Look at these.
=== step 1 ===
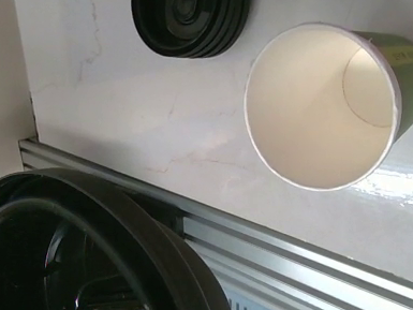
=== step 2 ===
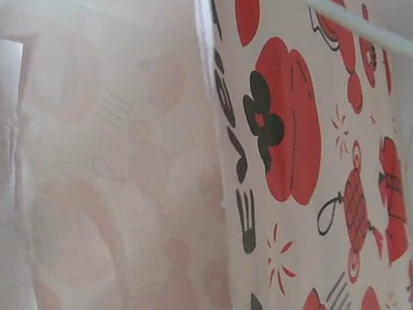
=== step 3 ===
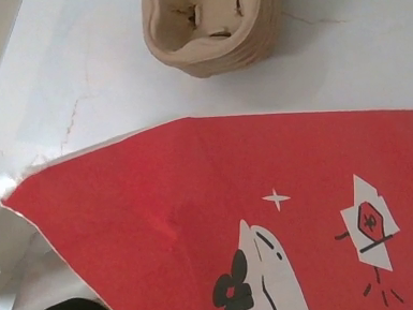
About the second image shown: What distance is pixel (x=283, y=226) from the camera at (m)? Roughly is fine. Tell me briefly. 0.12m, roughly.
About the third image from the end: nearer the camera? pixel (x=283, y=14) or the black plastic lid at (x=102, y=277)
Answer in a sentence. That would be the black plastic lid at (x=102, y=277).
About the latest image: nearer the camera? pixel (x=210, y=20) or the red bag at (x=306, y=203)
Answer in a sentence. Pretty sure it's the red bag at (x=306, y=203).
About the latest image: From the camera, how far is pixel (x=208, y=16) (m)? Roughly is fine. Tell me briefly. 0.38m.
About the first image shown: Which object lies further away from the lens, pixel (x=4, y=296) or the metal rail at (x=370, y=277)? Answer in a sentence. It would be the metal rail at (x=370, y=277).
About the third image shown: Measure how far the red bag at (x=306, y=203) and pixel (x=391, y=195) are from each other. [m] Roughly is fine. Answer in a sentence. That's roughly 0.06m.
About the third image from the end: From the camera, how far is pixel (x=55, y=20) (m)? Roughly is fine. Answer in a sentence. It's roughly 0.57m from the lens.
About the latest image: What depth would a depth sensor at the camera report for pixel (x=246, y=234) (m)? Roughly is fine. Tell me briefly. About 0.11m from the camera.
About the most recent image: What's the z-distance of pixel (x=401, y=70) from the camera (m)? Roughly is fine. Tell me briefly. About 0.34m from the camera.
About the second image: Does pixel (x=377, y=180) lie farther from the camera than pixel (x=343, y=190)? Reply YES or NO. YES.
